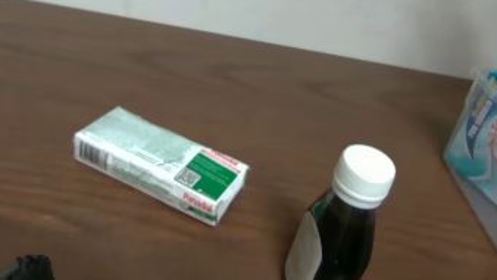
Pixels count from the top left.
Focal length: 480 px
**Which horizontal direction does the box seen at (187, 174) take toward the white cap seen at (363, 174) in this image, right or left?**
right

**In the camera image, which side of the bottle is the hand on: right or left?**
left

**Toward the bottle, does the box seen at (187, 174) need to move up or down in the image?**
down

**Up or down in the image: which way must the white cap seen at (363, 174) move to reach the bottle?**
down

